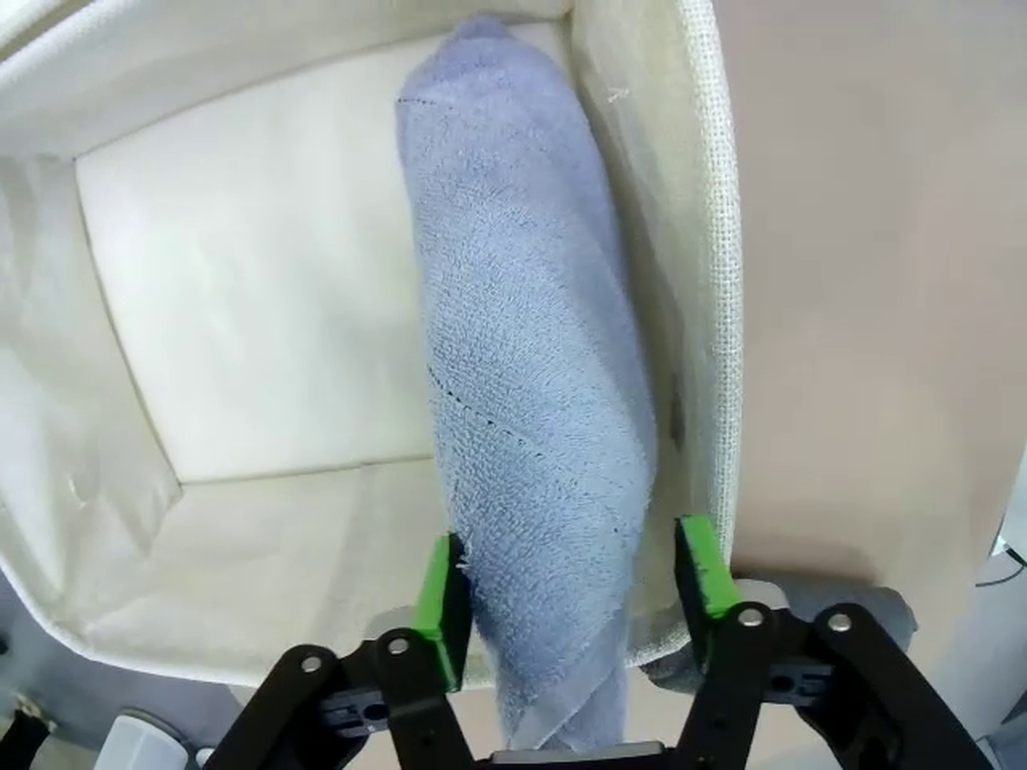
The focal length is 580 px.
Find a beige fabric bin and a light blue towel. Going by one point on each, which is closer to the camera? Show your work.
Beige fabric bin: at (706, 289), depth ≈ 12.6 cm
Light blue towel: at (522, 353), depth ≈ 15.0 cm
Comparison: 12.6 < 15.0
Closer: beige fabric bin
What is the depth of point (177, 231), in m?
0.243
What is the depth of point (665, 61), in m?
0.114
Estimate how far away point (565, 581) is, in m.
0.128
